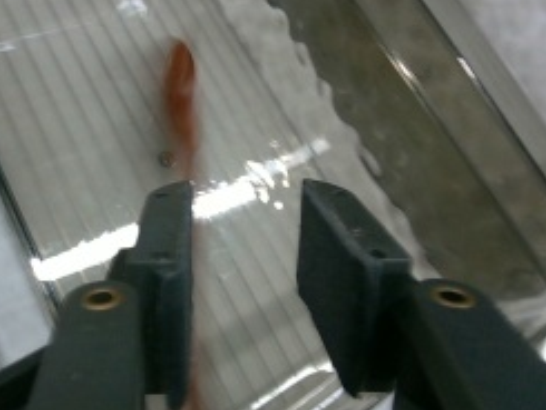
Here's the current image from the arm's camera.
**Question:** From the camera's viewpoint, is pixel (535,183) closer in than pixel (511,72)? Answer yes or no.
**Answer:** Yes.

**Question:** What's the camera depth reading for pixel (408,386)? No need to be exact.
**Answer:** About 7 cm.

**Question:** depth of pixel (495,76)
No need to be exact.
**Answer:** Pixel (495,76) sits about 35 cm away.

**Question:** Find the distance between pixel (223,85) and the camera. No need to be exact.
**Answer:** Somewhere near 25 cm.

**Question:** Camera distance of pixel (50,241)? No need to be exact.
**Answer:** It's 19 cm away.

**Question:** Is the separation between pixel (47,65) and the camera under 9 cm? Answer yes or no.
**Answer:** No.

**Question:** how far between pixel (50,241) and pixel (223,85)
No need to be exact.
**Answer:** I'd say 12 cm.

